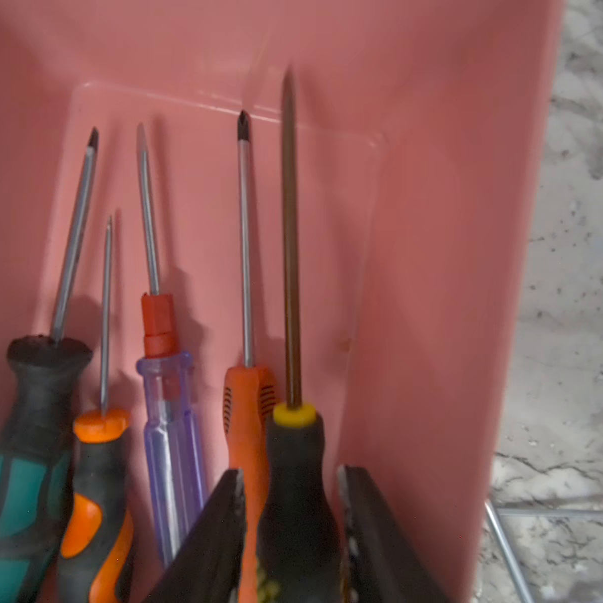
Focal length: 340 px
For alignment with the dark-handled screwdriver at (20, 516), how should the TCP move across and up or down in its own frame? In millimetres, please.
Left by 91 millimetres; down by 25 millimetres
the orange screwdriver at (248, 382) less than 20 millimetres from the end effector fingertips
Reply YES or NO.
NO
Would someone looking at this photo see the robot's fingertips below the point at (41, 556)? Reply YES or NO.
NO
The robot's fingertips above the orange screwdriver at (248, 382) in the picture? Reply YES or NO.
NO
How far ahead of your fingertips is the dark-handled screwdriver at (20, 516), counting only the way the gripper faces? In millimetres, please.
9 millimetres
